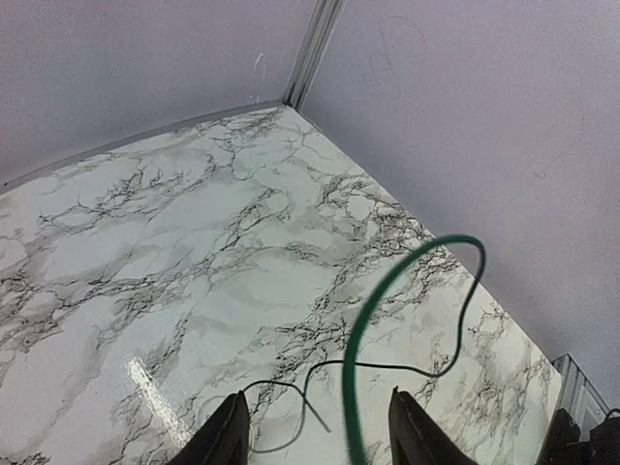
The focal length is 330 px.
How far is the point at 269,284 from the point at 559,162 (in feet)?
1.370

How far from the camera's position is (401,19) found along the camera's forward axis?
1.398ft

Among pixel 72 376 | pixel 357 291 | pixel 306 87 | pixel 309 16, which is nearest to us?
pixel 72 376

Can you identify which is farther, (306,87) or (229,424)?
(306,87)

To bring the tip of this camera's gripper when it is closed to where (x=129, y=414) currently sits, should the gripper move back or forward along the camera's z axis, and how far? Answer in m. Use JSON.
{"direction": "forward", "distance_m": 0.127}

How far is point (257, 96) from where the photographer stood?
0.567 m

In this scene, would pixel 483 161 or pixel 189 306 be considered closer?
pixel 189 306

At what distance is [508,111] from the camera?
38.5 centimetres

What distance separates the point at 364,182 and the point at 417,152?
0.105 m

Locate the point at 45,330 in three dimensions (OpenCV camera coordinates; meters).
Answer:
(-0.257, 0.087, 0.228)

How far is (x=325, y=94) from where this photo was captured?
59.4 centimetres

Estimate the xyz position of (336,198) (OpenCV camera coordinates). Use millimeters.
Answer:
(30, -59, 469)

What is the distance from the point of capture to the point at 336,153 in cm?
54.1

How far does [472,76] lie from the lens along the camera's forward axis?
397mm

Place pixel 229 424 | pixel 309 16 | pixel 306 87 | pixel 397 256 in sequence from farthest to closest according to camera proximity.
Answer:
1. pixel 306 87
2. pixel 309 16
3. pixel 397 256
4. pixel 229 424

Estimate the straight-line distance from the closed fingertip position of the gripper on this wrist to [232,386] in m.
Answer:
0.207

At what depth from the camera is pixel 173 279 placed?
1.023ft

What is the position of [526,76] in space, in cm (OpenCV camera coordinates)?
(28.6, -22.1, 34.3)

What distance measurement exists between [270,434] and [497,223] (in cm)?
43.4

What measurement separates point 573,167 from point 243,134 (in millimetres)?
496

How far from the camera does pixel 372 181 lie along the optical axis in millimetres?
524

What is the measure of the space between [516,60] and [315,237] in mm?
371

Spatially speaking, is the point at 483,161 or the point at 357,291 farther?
the point at 483,161

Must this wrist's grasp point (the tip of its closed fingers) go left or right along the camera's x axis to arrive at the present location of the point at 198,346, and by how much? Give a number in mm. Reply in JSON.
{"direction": "left", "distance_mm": 111}

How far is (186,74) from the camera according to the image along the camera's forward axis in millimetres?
422

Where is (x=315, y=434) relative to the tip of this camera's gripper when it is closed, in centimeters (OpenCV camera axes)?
(-0.2, 12.5, 17.0)

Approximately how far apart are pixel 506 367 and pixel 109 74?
66.4 centimetres
